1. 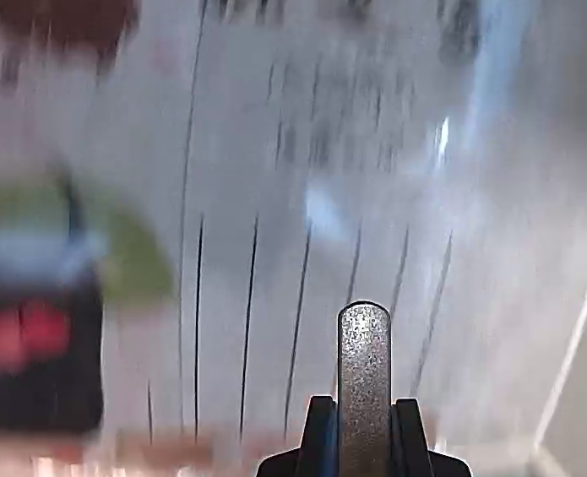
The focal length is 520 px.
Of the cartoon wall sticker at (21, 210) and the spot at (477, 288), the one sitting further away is the spot at (477, 288).
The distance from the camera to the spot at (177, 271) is 0.38 metres.
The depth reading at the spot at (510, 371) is 0.48 metres.
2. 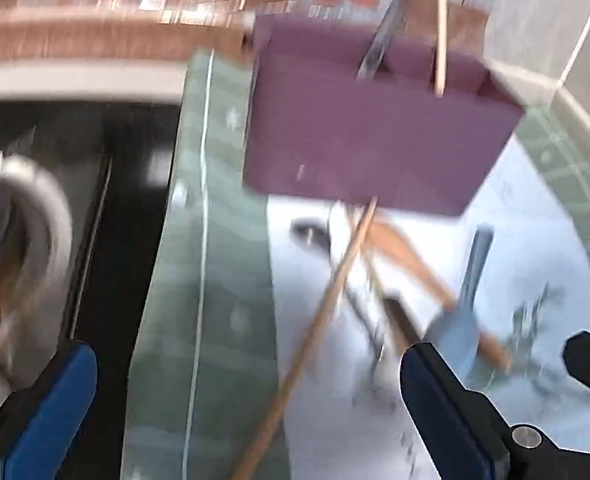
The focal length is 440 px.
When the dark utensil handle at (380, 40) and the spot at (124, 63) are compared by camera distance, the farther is the spot at (124, 63).
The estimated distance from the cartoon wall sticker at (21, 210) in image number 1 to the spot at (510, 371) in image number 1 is 0.47 metres.
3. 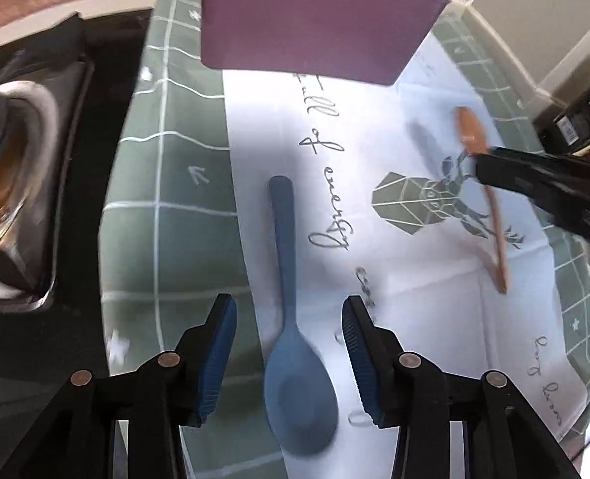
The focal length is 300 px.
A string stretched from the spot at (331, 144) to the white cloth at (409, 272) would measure 0.10 metres.
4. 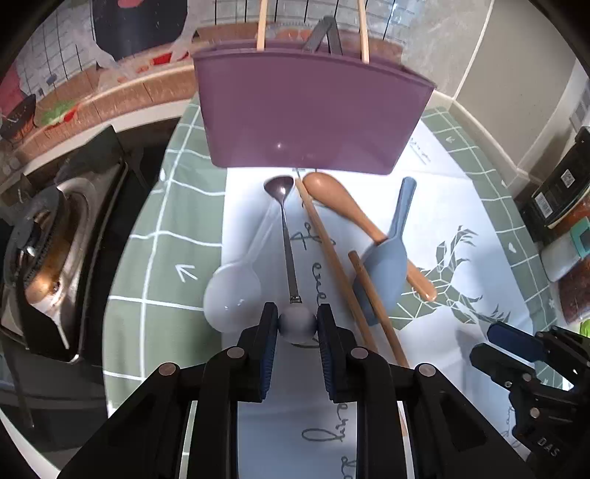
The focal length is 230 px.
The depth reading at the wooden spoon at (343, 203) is 0.18 metres.
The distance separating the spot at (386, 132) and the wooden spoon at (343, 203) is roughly 0.07 metres.
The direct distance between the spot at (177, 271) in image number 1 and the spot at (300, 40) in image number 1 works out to 0.19 metres.
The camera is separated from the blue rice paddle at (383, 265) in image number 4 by 0.14 metres.
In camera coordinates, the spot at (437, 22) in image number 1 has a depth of 0.36 metres.
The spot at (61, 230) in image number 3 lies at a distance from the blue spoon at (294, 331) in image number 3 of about 0.15 metres.
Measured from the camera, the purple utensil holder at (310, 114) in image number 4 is 0.15 metres away.
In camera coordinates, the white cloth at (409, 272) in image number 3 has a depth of 0.19 metres.
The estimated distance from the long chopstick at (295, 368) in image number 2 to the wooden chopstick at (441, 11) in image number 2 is 0.27 metres.
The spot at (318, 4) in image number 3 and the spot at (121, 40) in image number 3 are 0.18 metres apart.
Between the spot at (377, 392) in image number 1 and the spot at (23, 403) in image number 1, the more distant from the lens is the spot at (23, 403) in image number 1.
